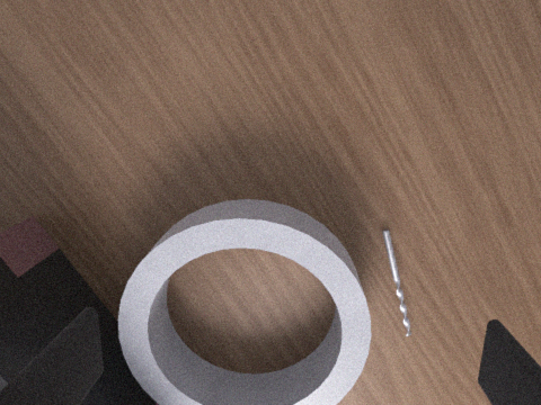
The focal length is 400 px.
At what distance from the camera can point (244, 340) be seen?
18.5cm

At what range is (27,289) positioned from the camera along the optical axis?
0.495 feet

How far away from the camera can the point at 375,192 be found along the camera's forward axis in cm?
16.1

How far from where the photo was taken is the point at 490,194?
15.8 cm

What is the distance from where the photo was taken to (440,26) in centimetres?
14.1

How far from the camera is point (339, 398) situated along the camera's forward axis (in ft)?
0.533

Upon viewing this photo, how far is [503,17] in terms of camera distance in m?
0.138

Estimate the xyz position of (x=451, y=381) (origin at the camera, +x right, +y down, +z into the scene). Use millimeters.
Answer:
(88, 87, 186)

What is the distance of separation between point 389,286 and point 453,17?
0.110m

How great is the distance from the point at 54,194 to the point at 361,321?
0.439 ft

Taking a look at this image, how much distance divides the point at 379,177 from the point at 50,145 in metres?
0.132

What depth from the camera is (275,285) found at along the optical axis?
17.6cm

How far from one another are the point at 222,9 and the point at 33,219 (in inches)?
4.49

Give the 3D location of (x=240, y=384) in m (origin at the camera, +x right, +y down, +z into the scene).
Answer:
(-0.013, 0.084, 0.184)

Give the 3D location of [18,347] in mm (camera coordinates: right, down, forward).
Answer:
(-83, 48, 137)

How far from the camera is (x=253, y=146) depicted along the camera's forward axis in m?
0.158
